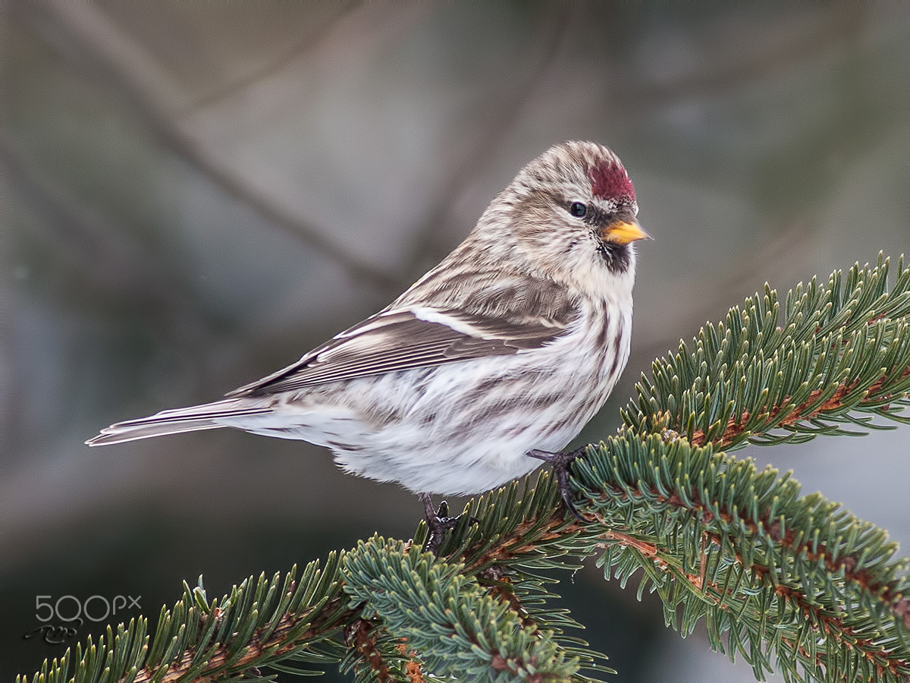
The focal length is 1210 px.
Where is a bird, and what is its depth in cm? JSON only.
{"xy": [468, 346], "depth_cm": 25.2}
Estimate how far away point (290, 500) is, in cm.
31.0
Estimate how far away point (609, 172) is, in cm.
26.8
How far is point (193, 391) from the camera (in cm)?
31.2
